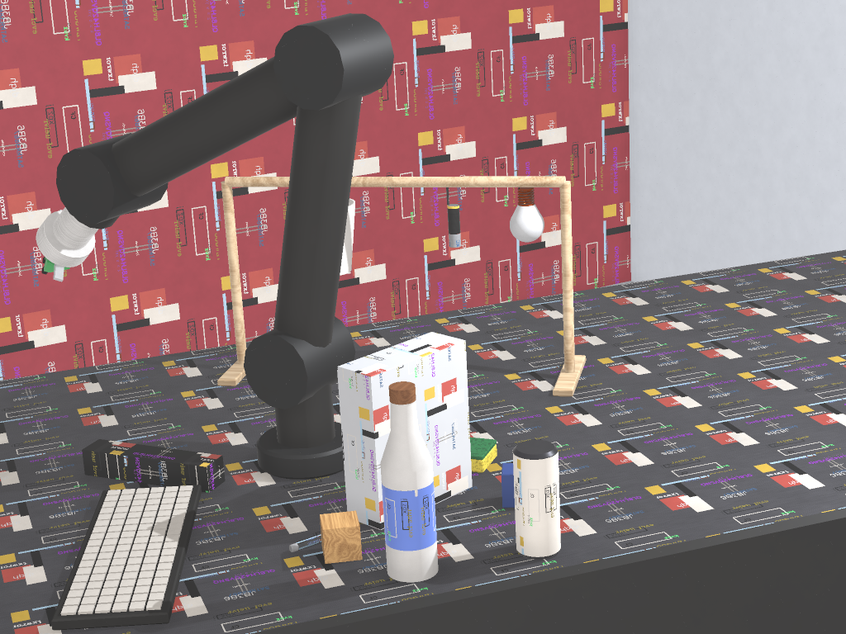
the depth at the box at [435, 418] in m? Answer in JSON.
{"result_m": 2.01}
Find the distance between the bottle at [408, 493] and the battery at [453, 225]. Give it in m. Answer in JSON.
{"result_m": 0.70}
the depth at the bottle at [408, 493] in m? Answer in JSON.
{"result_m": 1.80}
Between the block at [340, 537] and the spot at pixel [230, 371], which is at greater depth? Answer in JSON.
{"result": "spot at pixel [230, 371]"}
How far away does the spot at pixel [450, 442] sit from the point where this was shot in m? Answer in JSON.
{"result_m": 2.04}
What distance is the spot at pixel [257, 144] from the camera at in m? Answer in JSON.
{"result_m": 5.27}
